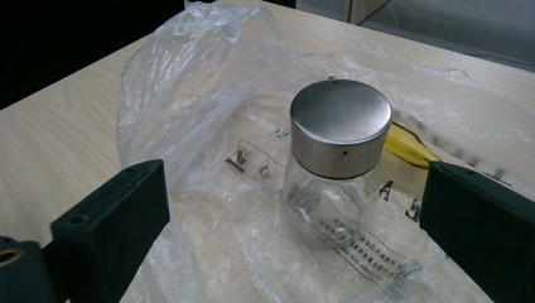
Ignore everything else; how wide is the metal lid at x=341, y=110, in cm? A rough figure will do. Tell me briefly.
roughly 5 cm
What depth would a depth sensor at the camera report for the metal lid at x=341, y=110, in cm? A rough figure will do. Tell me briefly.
Approximately 14 cm.
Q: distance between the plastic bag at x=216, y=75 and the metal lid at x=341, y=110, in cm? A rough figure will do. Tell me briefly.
roughly 16 cm
